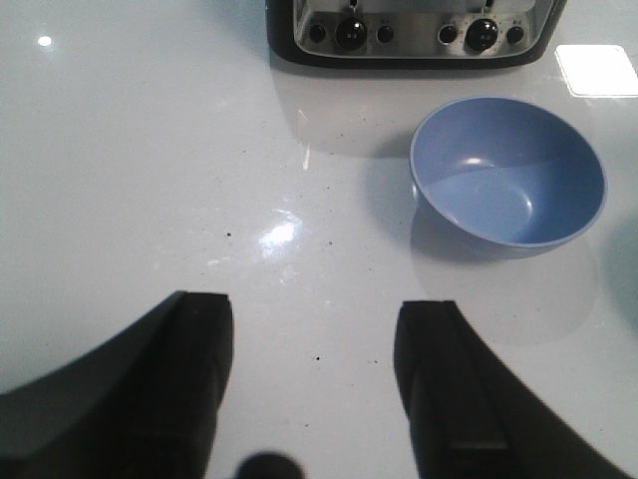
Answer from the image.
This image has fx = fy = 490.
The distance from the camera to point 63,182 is 0.394 m.
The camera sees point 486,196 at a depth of 0.390 m.
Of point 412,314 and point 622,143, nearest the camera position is point 412,314.
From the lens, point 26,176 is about 0.397 m away.
